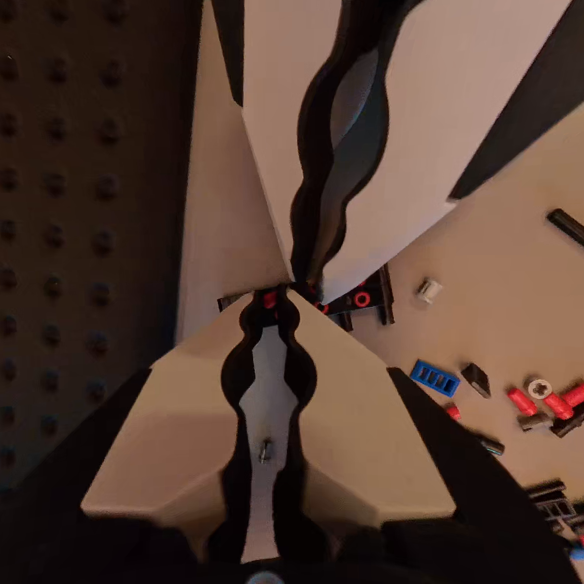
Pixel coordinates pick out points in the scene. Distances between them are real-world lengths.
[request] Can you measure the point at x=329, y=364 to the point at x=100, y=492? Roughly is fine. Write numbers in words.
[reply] six centimetres
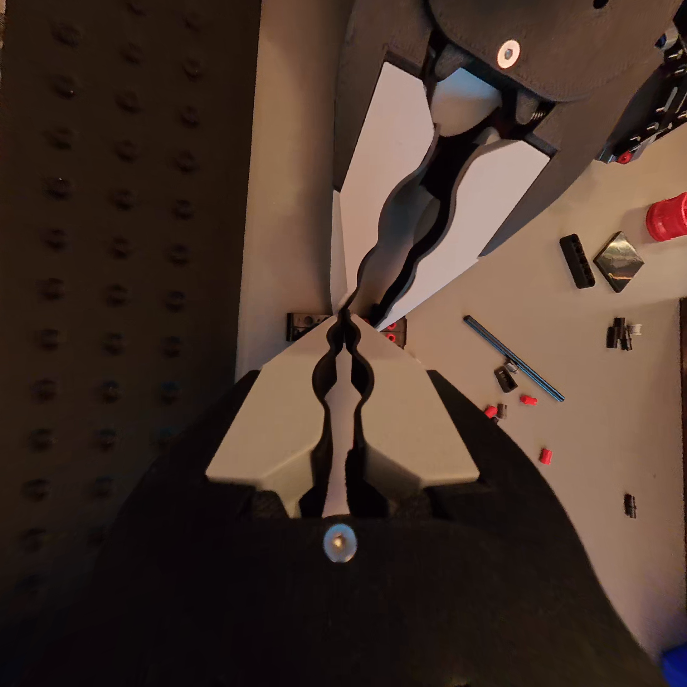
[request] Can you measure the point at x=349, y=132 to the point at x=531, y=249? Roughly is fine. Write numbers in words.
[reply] sixteen centimetres
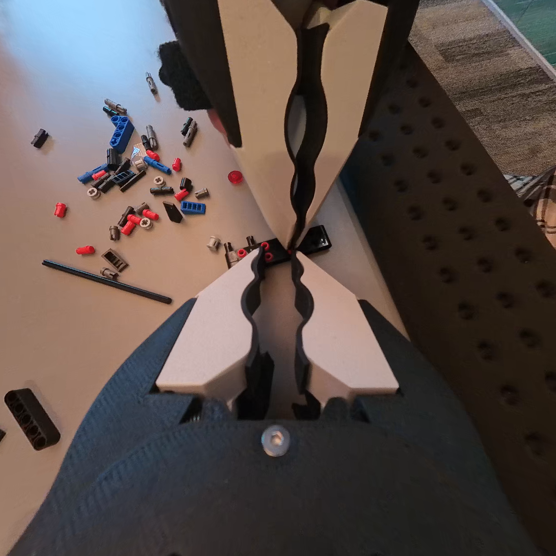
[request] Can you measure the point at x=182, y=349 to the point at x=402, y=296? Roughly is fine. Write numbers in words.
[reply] thirteen centimetres
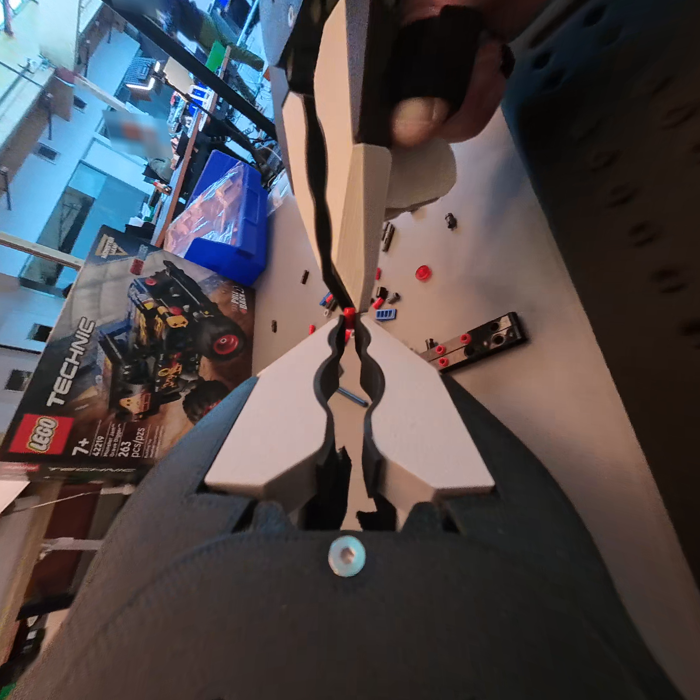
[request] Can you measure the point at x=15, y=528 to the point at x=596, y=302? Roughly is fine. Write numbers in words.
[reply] forty-six centimetres
